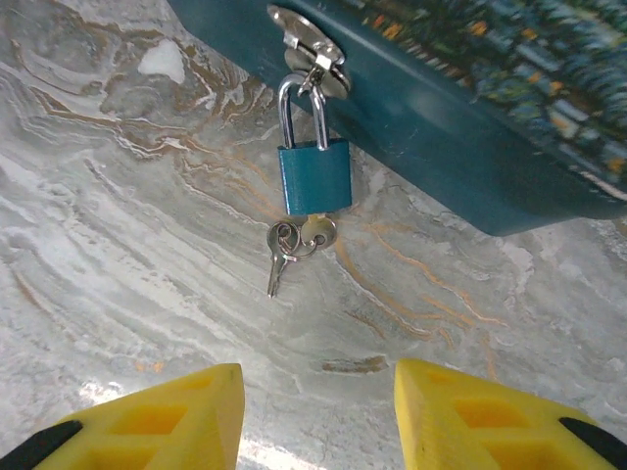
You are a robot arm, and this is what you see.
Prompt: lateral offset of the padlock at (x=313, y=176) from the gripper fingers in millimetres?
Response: 1 millimeter to the left

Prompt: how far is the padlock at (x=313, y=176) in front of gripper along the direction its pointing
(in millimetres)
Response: 58 millimeters

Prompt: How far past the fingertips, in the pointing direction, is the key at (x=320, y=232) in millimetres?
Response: 67 millimeters

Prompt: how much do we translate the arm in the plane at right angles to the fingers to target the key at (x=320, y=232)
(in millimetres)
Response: 2 millimeters to the right, 9 millimeters up

